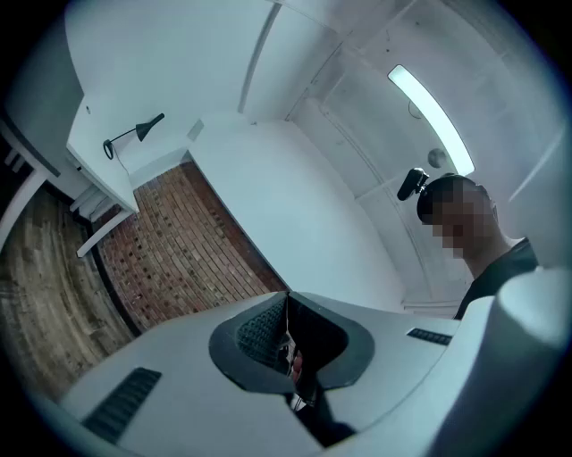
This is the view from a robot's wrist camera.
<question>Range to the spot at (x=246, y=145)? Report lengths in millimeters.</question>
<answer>The depth is 1331 mm.</answer>
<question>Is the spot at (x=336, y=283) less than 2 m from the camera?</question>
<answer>yes</answer>
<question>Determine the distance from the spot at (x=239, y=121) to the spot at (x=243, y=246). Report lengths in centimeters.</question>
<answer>Straight line: 132.3 cm.</answer>
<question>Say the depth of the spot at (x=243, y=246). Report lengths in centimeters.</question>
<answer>117.4 cm, roughly.</answer>
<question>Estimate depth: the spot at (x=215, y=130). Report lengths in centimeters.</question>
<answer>The camera is 110.8 cm from the spot at (x=215, y=130).</answer>
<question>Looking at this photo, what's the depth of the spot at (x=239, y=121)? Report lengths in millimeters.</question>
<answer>1201 mm.</answer>
